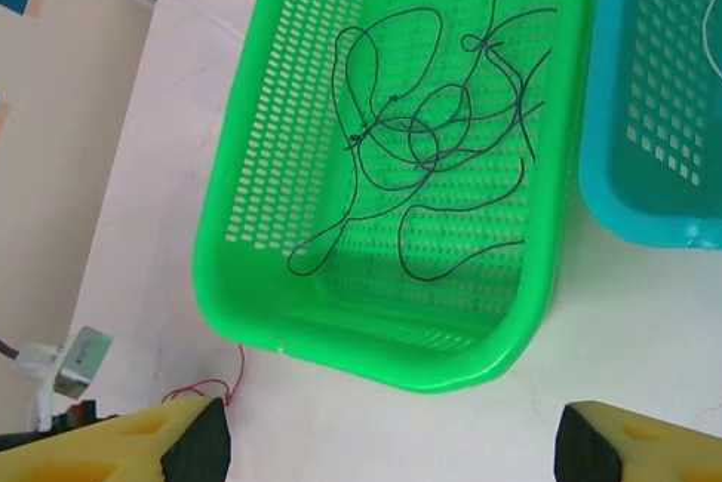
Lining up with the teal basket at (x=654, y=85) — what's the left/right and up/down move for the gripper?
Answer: right 12.5 cm and up 0.5 cm
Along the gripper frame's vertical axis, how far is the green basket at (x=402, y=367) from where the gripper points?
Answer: down 12.4 cm
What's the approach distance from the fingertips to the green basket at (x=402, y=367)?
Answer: about 15.7 cm
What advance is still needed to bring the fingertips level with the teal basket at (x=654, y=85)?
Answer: about 20.6 cm
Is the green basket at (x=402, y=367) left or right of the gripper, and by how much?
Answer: right 0.6 cm
